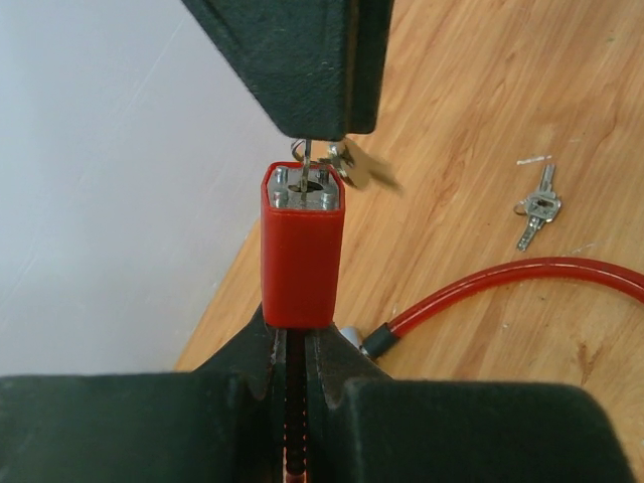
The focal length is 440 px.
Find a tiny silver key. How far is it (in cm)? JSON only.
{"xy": [542, 205], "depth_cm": 29.8}
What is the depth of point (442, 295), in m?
0.32
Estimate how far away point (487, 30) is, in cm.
45.1
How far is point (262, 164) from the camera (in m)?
0.66
